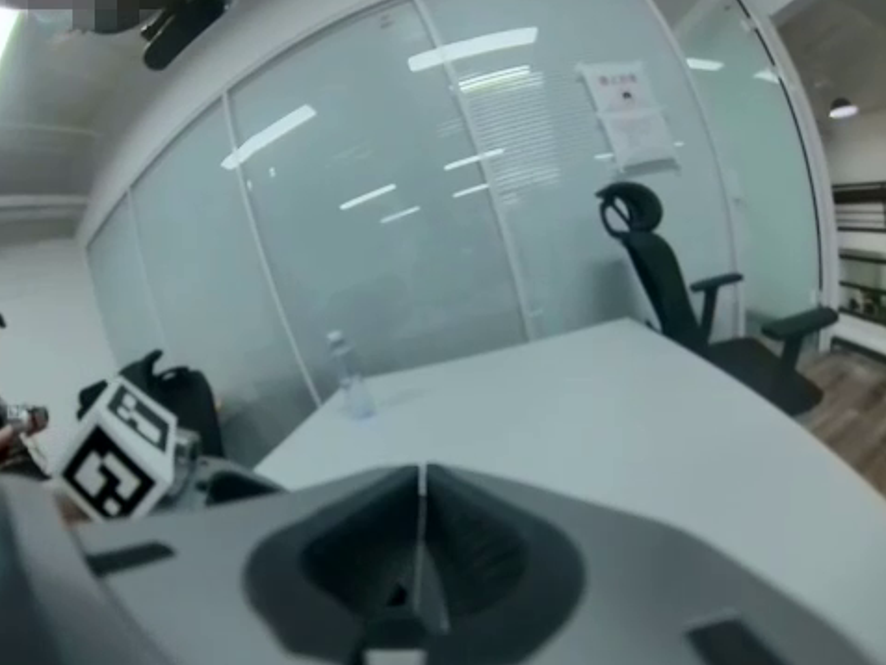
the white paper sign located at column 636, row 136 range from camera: 81.7 cm
